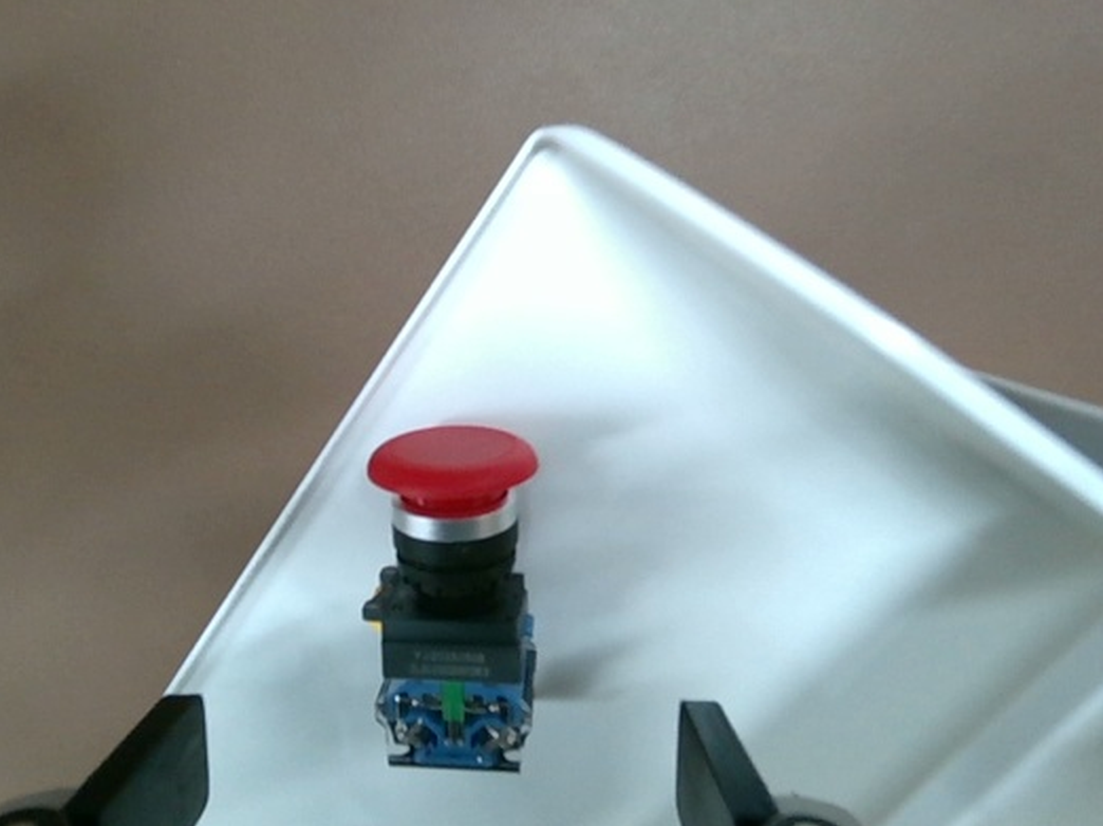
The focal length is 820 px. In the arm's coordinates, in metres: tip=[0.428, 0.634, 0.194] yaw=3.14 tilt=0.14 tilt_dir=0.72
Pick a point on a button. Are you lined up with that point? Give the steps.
Button: at (451, 573)
Where the gripper would land: (469, 654)
Error right in the picture ~ -0.003 m
Error up in the picture ~ 0.022 m
Picture right, in the arm's axes = (cos(yaw), sin(yaw)) = (cos(3.14), sin(3.14)) = (-1.000, 0.002)
Picture up, in the arm's axes = (-sin(yaw), cos(yaw)) = (-0.002, -1.000)
Move = error right * picture right + error up * picture up = -0.003 * (-1.000, 0.002) + 0.022 * (-0.002, -1.000) = (0.003, -0.022) m
Goal = tip + move = (0.428, 0.634) + (0.003, -0.022) = (0.431, 0.612) m
Distance to move = sqrt(0.003**2 + (-0.022)**2) = 0.022 m
Lined up (within 0.02 m)? 0.022 >= 0.02, so no
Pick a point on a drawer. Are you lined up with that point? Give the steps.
Drawer: at (732, 552)
Where the gripper would land: (469, 654)
Error right in the picture ~ 0.067 m
Error up in the picture ~ 0.013 m
Picture right, in the arm's axes = (cos(yaw), sin(yaw)) = (cos(3.14), sin(3.14)) = (-1.000, 0.002)
Picture up, in the arm's axes = (-sin(yaw), cos(yaw)) = (-0.002, -1.000)
Move = error right * picture right + error up * picture up = 0.067 * (-1.000, 0.002) + 0.013 * (-0.002, -1.000) = (-0.067, -0.013) m
Goal = tip + move = (0.428, 0.634) + (-0.067, -0.013) = (0.361, 0.621) m
Distance to move = sqrt((-0.067)**2 + (-0.013)**2) = 0.068 m
Lined up (within 0.02 m)? 0.068 >= 0.02, so no
